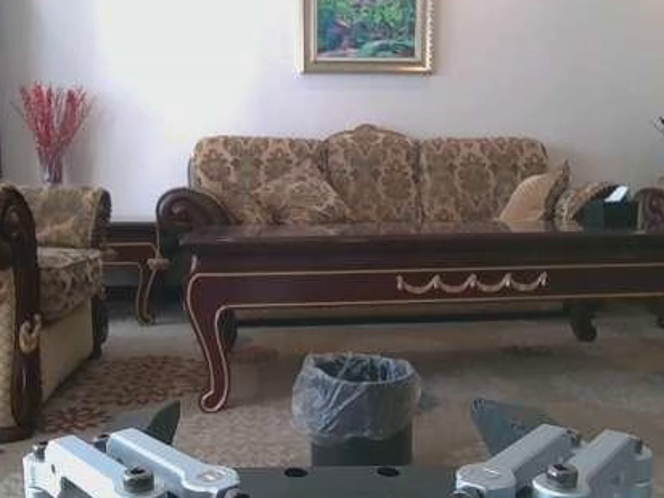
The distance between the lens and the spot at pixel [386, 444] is 128.6 cm.
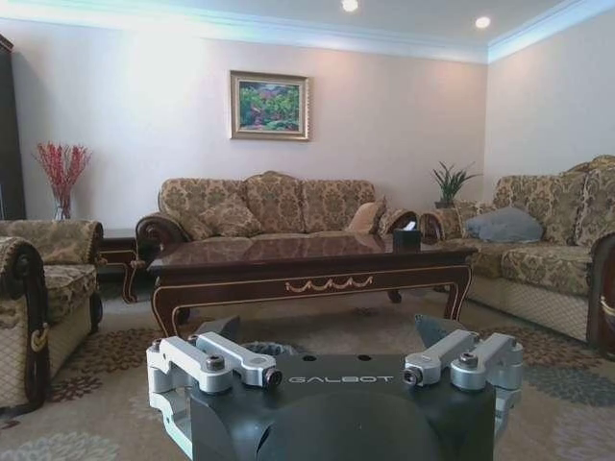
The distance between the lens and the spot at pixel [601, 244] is 180.3 cm.
